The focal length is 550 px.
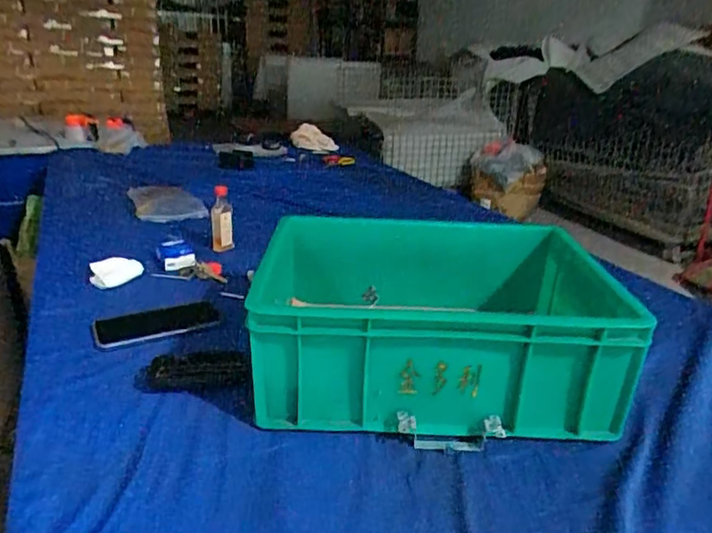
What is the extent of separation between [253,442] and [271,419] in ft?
0.10

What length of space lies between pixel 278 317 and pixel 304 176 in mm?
1137

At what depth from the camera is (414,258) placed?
835 mm

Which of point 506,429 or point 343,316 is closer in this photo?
point 343,316

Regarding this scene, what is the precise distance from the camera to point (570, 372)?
56.1cm

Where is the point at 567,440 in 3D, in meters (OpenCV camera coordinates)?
(0.221, 0.182, 0.575)

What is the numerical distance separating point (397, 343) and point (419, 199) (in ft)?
4.19

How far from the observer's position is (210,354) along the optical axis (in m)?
0.65

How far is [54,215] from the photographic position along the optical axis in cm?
130.4

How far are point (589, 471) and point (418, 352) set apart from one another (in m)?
0.21

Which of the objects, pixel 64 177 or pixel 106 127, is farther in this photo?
pixel 106 127

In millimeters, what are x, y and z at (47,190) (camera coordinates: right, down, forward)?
(-751, -186, 1343)

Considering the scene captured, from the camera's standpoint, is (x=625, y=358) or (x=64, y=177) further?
(x=64, y=177)

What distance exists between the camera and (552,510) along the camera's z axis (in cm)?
50.2

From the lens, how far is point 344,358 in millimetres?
548

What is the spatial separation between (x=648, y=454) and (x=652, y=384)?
13.2cm

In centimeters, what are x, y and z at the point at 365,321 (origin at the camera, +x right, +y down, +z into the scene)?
(0.9, 5.2, 52.4)

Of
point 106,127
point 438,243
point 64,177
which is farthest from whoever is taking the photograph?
point 106,127

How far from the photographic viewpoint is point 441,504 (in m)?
0.51

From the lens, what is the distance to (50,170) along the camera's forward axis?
1.39m

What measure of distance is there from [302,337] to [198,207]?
71.3 centimetres

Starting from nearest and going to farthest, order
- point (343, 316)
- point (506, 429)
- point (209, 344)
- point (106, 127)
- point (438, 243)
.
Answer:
point (343, 316), point (506, 429), point (209, 344), point (438, 243), point (106, 127)

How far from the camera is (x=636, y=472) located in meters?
0.54
